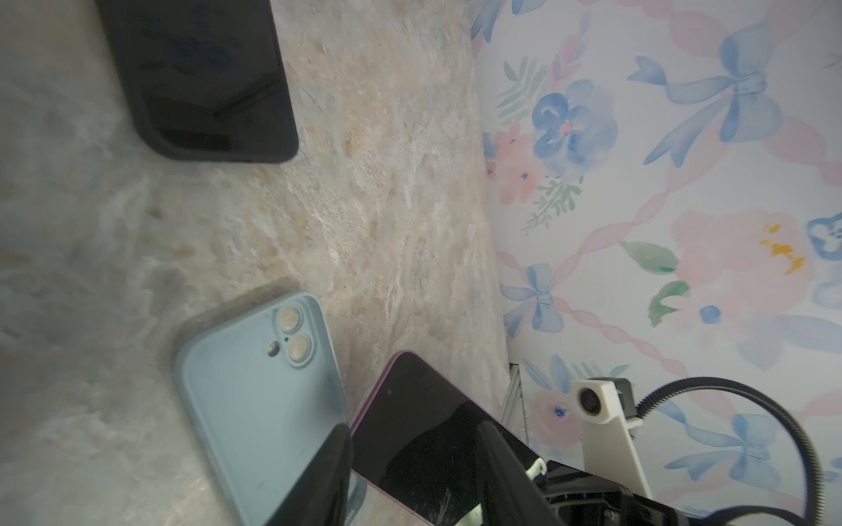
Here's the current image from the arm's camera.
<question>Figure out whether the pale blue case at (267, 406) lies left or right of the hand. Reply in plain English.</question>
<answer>Looks like left.</answer>
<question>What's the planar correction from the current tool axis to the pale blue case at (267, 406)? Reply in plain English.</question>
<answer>Move 7.7 cm left and 4.5 cm down.</answer>
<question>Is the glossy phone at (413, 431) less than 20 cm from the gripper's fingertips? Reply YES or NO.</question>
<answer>YES</answer>
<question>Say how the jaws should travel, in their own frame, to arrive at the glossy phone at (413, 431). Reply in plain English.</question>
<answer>The gripper should go 0.2 cm right, 7.6 cm down and 5.8 cm forward.</answer>
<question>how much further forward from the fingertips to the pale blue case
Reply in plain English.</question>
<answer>Around 5.0 cm to go.</answer>
